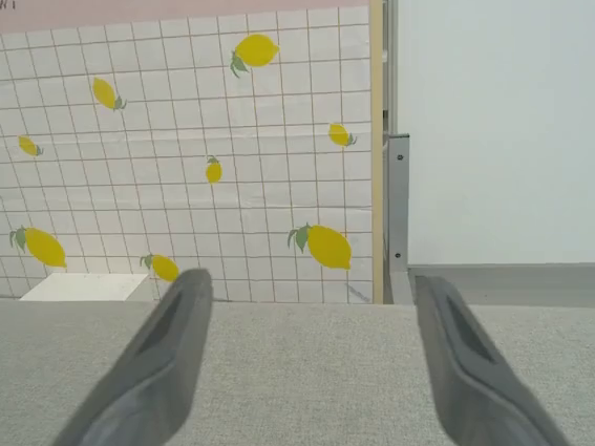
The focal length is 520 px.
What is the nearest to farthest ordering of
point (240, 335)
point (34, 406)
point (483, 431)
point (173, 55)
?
1. point (483, 431)
2. point (34, 406)
3. point (240, 335)
4. point (173, 55)

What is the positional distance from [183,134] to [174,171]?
0.242 ft

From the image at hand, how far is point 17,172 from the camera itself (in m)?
1.03

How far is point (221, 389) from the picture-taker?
14.07 inches

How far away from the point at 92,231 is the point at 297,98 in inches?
19.88

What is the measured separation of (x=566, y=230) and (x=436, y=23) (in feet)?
1.68

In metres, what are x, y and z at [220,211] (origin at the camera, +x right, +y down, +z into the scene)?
(-0.148, -0.022, 0.998)

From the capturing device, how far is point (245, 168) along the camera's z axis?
0.96 meters

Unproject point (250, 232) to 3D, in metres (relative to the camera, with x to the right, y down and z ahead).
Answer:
(-0.092, 0.019, 1.005)

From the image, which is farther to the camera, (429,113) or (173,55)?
(429,113)

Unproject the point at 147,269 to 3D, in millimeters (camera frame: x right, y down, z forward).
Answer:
(-313, 97, 1072)

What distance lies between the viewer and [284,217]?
3.221 feet

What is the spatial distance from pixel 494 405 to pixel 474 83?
1039 millimetres

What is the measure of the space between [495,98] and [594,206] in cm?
31.3

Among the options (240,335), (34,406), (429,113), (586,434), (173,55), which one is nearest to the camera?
(586,434)

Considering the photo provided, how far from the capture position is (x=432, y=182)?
1105mm

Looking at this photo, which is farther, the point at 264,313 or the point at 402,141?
the point at 402,141

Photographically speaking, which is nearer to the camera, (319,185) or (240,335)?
(240,335)

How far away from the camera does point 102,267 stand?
1086 millimetres

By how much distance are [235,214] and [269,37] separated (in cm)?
32.8

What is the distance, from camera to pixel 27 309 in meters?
0.51

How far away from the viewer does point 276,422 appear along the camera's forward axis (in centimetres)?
32.5

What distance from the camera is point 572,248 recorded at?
3.659 feet
